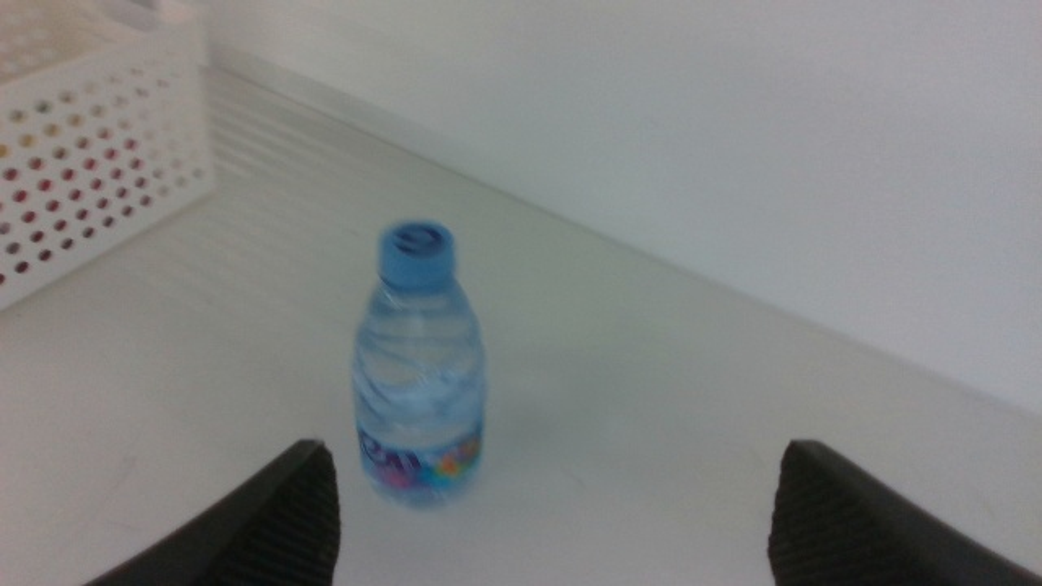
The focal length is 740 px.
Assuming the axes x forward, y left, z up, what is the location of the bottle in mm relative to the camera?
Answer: (324, 45, -35)
